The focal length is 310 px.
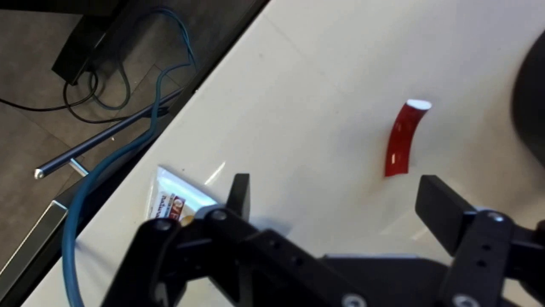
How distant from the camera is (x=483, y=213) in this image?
11.8 cm

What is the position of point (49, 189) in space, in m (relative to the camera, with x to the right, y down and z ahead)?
(-0.847, 0.130, 1.180)

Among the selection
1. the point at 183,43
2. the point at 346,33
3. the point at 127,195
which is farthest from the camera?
the point at 183,43

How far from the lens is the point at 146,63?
102.6 centimetres

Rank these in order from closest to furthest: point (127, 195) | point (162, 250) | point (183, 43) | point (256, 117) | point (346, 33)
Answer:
1. point (162, 250)
2. point (346, 33)
3. point (256, 117)
4. point (127, 195)
5. point (183, 43)

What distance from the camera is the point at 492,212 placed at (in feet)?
0.39

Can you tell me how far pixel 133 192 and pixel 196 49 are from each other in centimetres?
86.7

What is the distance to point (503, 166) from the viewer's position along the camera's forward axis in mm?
231

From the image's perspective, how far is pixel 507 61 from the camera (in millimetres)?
203

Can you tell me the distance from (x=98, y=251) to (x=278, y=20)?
23.3cm

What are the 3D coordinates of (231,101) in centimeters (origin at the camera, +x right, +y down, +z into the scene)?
(-2.9, -3.7, 21.5)

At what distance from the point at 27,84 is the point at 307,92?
3.899 ft

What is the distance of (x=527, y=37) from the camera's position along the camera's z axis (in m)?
0.20

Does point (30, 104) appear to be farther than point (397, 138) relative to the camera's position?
Yes

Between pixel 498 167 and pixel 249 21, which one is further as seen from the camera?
pixel 498 167

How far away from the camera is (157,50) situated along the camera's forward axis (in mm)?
1011

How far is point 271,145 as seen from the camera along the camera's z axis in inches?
8.92

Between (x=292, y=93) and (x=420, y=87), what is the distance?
0.09m

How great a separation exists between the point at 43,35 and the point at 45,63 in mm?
86

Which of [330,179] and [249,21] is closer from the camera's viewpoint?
[249,21]

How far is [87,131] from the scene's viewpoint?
1101 millimetres

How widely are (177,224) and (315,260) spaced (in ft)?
0.17

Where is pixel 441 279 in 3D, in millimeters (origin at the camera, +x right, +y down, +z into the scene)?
(46, 34, 86)
